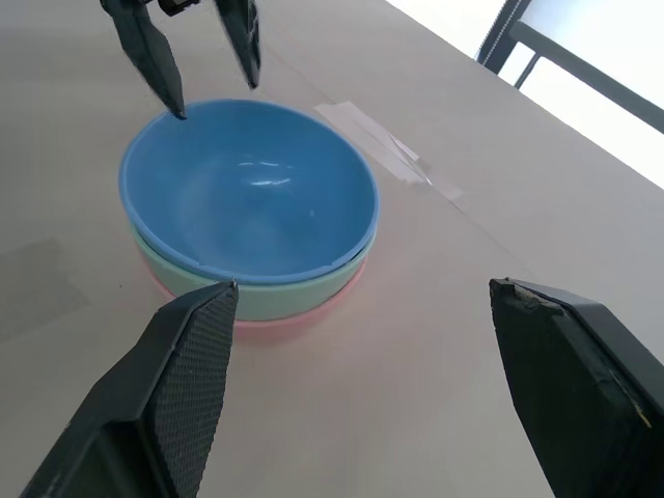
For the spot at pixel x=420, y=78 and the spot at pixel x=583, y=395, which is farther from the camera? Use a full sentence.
Between the spot at pixel x=420, y=78 and the spot at pixel x=583, y=395, the object deeper in the scene is the spot at pixel x=420, y=78.
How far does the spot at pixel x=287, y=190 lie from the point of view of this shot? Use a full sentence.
Relative to the camera, the spot at pixel x=287, y=190 sits at a depth of 29.9 cm.
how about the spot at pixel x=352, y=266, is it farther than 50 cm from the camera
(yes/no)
No
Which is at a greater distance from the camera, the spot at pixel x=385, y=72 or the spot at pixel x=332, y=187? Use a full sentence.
Of the spot at pixel x=385, y=72 and the spot at pixel x=332, y=187, the more remote from the camera is the spot at pixel x=385, y=72.
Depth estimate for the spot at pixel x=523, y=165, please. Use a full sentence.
The range from the camera to the spot at pixel x=523, y=165 is 51.8 cm.
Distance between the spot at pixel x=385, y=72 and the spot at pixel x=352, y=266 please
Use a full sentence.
The actual distance between the spot at pixel x=385, y=72 and the spot at pixel x=352, y=266 is close to 44.4 cm.
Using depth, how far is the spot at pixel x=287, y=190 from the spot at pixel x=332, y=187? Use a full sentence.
Measured in 3D, the distance from the spot at pixel x=287, y=190 to the spot at pixel x=332, y=187 is 3.5 cm.
